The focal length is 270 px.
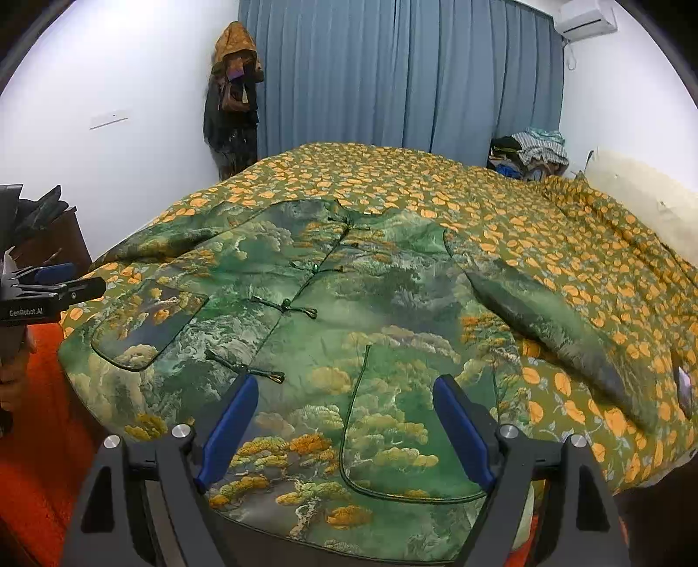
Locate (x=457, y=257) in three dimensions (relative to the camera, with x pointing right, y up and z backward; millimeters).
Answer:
(188, 73, -417)

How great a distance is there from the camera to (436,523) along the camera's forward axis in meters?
0.145

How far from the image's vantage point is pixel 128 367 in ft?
0.693

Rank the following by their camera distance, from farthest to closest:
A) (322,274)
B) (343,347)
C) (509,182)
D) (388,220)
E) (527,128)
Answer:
(527,128), (509,182), (388,220), (322,274), (343,347)

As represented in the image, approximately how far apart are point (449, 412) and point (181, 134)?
2.577 metres

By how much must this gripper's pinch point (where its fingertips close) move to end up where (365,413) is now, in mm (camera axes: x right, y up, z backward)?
(16, -57, -80)

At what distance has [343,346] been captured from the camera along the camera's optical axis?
0.259 metres

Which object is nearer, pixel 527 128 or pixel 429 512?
pixel 429 512

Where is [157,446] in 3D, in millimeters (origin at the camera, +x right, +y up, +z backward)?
(-60, -46, -61)

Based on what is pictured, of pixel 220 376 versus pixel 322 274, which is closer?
pixel 220 376

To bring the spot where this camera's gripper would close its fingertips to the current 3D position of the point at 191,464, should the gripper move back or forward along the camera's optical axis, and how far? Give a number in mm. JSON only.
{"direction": "back", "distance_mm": 68}

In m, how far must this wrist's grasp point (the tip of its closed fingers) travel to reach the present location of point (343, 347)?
0.131

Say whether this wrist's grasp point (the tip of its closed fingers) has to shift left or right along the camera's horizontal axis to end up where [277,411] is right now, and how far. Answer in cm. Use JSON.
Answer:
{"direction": "left", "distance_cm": 5.8}

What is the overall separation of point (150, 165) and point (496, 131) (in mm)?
3015

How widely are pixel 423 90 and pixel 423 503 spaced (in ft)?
8.729

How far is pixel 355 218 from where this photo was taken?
0.554m

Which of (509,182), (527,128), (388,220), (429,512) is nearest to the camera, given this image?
(429,512)

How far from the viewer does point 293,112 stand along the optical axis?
2.107 meters

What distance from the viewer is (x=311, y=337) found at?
0.267m

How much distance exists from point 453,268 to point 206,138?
2.583 meters

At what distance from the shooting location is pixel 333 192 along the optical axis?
747 mm

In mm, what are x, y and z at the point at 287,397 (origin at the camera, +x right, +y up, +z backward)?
(-50, -82, -217)

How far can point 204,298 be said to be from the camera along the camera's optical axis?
1.009 feet

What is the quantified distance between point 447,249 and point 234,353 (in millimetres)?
383

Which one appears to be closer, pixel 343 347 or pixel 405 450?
pixel 405 450

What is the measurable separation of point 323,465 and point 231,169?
2.788 meters

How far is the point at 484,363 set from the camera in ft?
0.812
